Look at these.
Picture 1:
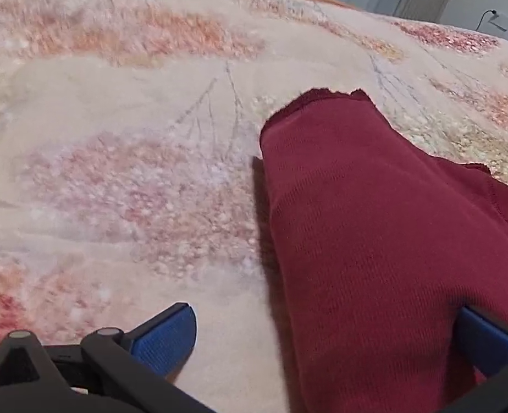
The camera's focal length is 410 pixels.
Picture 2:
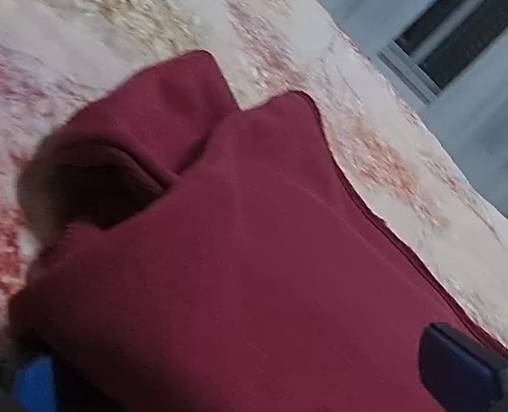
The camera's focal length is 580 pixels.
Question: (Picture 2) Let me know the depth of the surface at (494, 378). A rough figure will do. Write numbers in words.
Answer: eleven centimetres

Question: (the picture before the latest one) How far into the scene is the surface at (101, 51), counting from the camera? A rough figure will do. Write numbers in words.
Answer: thirty-four centimetres

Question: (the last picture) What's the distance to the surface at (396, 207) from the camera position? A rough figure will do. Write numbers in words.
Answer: fifty centimetres

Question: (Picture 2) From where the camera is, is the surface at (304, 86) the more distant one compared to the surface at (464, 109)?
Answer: no

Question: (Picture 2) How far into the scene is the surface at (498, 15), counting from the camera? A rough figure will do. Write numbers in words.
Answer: three hundred eighteen centimetres

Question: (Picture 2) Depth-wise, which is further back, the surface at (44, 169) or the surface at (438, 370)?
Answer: the surface at (44, 169)

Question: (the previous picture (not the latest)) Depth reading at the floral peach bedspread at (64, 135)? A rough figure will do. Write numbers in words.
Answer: twenty-four centimetres

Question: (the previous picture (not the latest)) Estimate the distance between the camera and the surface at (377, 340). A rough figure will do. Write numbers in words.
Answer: thirteen centimetres

